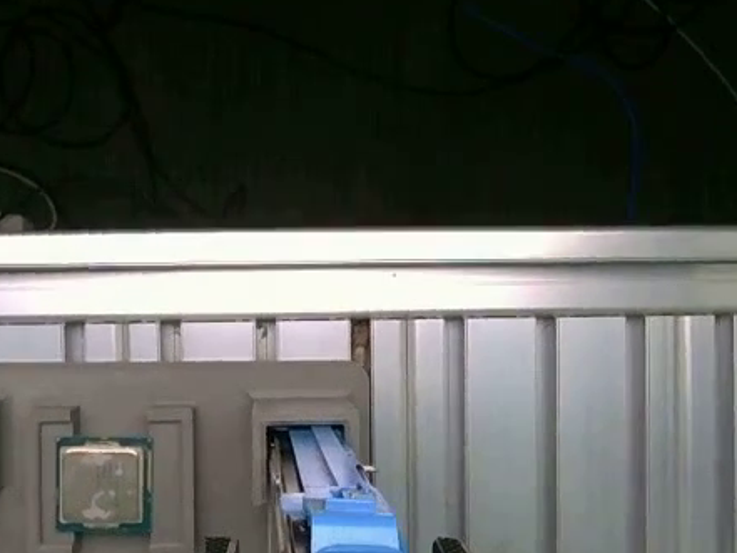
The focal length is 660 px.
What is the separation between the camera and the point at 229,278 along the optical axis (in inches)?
10.79

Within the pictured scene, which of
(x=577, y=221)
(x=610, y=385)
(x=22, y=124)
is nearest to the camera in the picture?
(x=610, y=385)

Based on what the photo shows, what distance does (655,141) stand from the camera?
1212 millimetres

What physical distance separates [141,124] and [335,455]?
101.7 cm

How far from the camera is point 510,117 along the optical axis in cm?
117.5

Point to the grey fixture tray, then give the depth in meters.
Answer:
[218, 398], 0.262 meters

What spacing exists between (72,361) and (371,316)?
125mm

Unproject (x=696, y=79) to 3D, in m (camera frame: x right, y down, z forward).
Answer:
(0.568, -0.343, 1.224)

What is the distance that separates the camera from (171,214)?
3.568ft

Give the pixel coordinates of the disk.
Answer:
(330,475)

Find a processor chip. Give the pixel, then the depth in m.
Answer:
(102, 485), 0.242 m

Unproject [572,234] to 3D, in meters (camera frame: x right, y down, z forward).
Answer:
(0.086, -0.018, 0.294)

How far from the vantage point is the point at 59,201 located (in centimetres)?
106.6

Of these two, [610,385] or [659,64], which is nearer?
[610,385]

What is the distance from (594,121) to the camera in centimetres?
119.6

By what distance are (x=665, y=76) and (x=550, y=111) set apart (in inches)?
8.50

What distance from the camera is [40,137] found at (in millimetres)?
1068

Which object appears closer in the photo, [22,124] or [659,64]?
[22,124]

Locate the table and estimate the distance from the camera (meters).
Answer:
(602,431), 0.293 meters

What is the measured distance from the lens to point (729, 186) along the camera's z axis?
123.0cm

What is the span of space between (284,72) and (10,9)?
474mm
